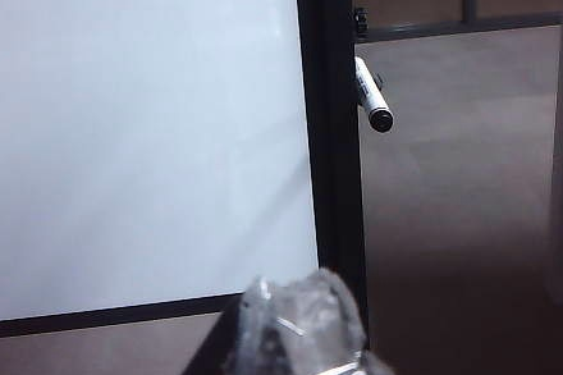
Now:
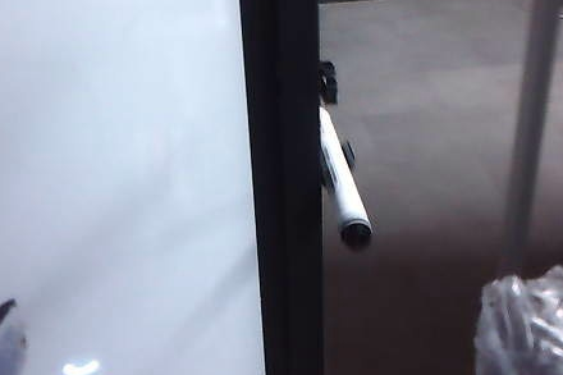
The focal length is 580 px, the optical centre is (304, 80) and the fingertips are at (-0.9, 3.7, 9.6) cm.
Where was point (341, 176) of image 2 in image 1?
[372, 91]
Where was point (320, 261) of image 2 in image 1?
[358, 156]
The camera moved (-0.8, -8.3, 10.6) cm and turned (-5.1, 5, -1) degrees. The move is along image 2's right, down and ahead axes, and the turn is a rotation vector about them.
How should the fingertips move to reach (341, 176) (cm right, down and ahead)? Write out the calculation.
In image 1: (372, 91)
Lens distortion: small
Without the rotation = (372, 91) rotated by (5.1, -5, 1) degrees = (321, 40)
Shift in y = 40 − 176 = -136 px
Pixels from centre = 40 − 80 = -40 px
Depth = (focal length × move down − pixels from centre × move ahead) / shift = (580 × (-8.3) − (-40) × 10.6) / (-136) = (-4814 − (-424)) / (-136) = -4390 / (-136) = 32.3 cm
Right of the camera = (x − centre x) × depth / focal length = (341 − 304) × 32.3 / 580 = 2.1 cm
Down from the camera = (y − centre y) × depth / focal length = (176 − 80) × 32.3 / 580 = 5.3 cm
Offset = (right, down, depth) − fingertips = (2.1, 5.3, 32.3) − (-0.9, 3.7, 9.6) = (3.0, 1.6, 22.7) cm
Between the fingers? no
